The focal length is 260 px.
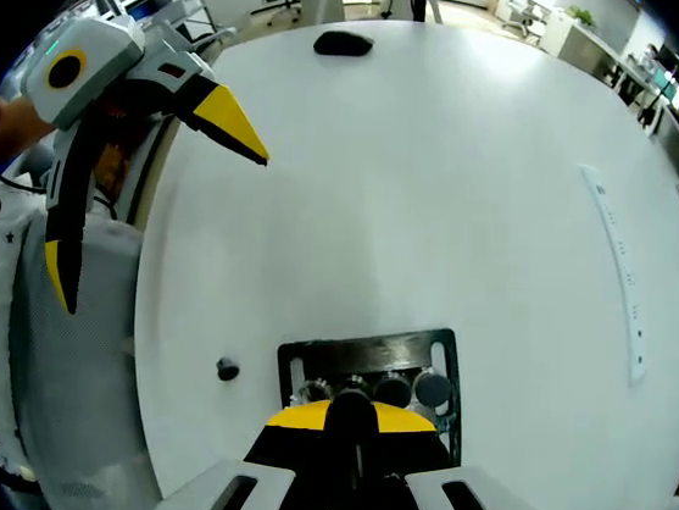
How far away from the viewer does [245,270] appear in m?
0.22

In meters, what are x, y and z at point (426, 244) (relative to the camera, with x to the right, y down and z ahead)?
(0.072, -0.010, 0.209)

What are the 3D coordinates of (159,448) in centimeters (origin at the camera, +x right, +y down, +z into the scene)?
(-19.5, 19.5, 16.5)

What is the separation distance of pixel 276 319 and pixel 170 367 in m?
0.13

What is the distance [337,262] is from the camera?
211 millimetres

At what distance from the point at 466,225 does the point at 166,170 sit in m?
0.36

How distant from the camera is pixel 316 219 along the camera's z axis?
0.23 m

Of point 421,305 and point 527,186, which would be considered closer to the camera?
point 421,305

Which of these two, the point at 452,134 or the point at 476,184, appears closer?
the point at 476,184

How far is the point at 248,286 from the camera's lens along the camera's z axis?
21.2 centimetres

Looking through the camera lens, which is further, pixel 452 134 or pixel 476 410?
pixel 452 134

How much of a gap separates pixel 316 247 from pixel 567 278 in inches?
9.79

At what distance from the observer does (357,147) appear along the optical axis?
0.824ft

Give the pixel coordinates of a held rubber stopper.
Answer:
[351, 404]

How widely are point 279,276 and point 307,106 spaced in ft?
0.71

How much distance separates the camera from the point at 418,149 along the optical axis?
0.801 feet

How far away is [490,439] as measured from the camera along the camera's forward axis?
5.76 inches

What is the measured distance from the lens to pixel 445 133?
250 millimetres
